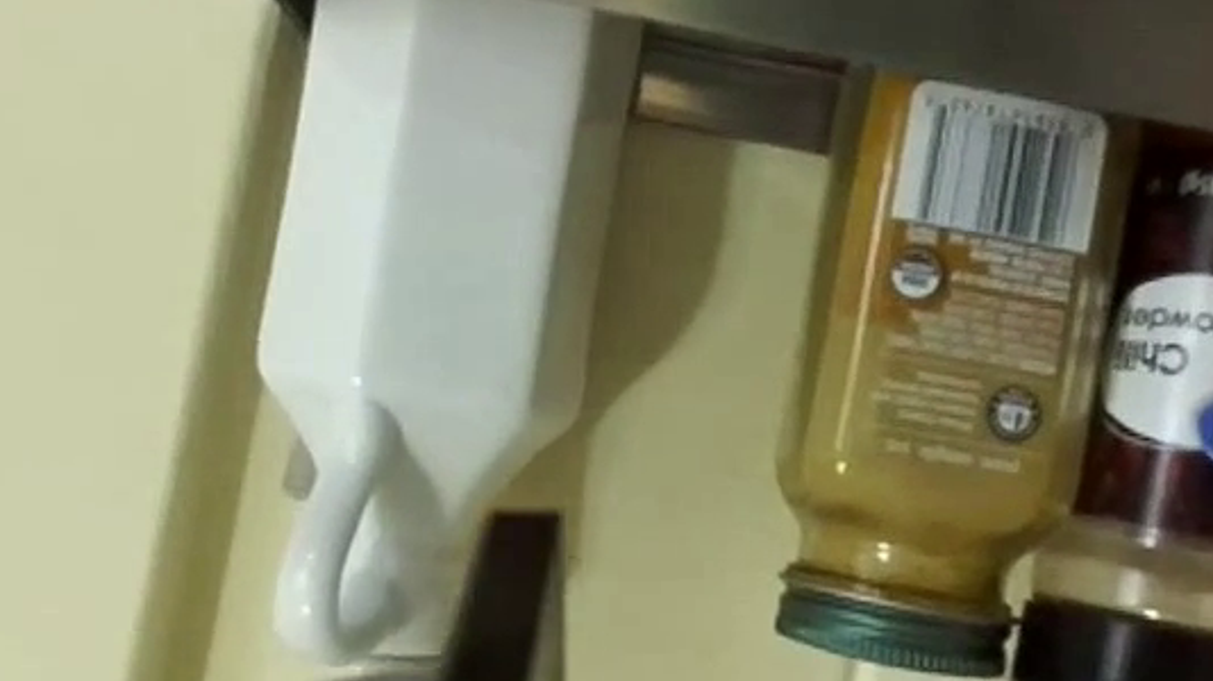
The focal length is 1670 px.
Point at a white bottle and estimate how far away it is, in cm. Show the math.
Location: (469, 85)
Endpoints: (266, 298), (584, 353)
Size in the image = sqrt((584 - 266)**2 + (353 - 298)**2) = 323 px
True size ~ 5.9 cm
Distance from the camera = focal length * true size / size in the image = 1670 * 5.9 / 323 = 30.5 cm
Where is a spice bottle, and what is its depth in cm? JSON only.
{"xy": [1166, 618], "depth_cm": 28.2}
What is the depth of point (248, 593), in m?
0.35
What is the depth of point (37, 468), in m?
0.33
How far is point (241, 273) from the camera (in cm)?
33.7
